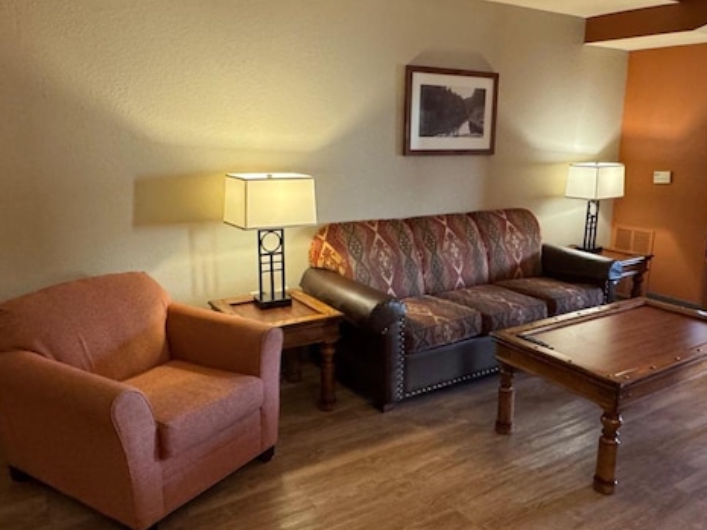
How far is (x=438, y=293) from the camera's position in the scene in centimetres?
387

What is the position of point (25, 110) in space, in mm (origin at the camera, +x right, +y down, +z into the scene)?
(-1492, -706, 2811)

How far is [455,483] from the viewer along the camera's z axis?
8.48 feet

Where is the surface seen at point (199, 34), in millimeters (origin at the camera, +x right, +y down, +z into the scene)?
(-793, -1198, 3159)

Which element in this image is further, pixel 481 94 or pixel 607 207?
pixel 607 207

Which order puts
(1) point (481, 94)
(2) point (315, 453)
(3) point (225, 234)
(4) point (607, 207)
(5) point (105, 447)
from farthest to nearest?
(4) point (607, 207)
(1) point (481, 94)
(3) point (225, 234)
(2) point (315, 453)
(5) point (105, 447)

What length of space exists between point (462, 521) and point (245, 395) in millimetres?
1004

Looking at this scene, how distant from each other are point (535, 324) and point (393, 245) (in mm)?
1097

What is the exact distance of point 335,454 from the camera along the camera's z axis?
282cm

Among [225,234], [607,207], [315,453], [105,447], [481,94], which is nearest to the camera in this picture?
[105,447]

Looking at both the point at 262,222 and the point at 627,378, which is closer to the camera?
the point at 627,378

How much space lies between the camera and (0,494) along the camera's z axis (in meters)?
2.52

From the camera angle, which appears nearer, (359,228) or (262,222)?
(262,222)

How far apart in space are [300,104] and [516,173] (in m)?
1.91

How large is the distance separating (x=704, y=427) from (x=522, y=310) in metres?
1.13

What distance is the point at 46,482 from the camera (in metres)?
2.41

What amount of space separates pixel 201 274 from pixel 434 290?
1467 mm

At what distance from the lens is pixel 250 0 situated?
326cm

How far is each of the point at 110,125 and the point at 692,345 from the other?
9.95 feet

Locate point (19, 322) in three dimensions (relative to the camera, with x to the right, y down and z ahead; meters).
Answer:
(-1.31, 0.23, 2.42)

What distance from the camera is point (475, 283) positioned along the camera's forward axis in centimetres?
412

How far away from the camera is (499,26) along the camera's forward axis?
4.21 m

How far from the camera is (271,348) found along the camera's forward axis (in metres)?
2.61
